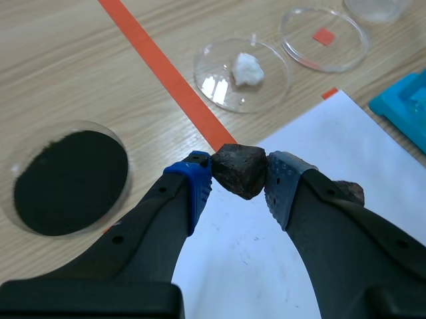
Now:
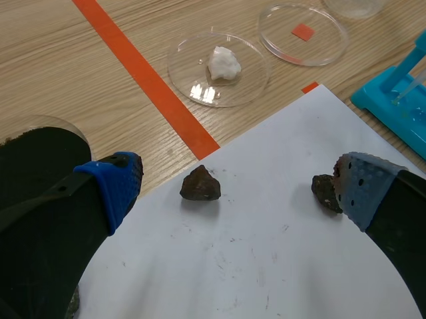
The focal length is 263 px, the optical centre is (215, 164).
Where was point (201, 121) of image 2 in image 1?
[226, 126]
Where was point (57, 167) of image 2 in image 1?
[97, 168]
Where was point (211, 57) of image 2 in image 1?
[235, 63]
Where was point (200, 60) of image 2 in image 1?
[225, 66]
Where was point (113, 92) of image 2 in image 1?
[144, 97]
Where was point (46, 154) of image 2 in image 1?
[86, 156]
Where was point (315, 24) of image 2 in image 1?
[336, 28]
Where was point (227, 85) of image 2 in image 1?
[250, 91]
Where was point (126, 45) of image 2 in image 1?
[154, 50]
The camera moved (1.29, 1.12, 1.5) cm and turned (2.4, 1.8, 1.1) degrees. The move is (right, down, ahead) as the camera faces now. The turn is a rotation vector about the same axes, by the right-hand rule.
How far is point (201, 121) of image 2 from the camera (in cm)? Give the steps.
In image 1: (226, 126)
Lens distortion: small
With the camera's turn undone = (226, 126) rotated by (-2.4, -1.8, -1.1) degrees = (217, 137)
Shift in x = 217 − 201 = 16 px
Pixels from centre = 217 − 215 = 2 px
Depth = (focal length × move right − pixels from centre × move ahead) / shift = (263 × 1.29 − 2 × 1.5) / 16 = (339.27 − 3) / 16 = 336.27 / 16 = 21.0 cm
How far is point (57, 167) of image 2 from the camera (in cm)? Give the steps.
In image 1: (97, 168)
Lens distortion: small
With the camera's turn undone = (97, 168) rotated by (-2.4, -1.8, -1.1) degrees = (87, 182)
Shift in x = 87 − 57 = 30 px
Pixels from centre = 87 − 215 = -128 px
Depth = (focal length × move right − pixels from centre × move ahead) / shift = (263 × 1.29 − (-128) × 1.5) / 30 = (339.27 − (-192)) / 30 = 531.27 / 30 = 17.7 cm
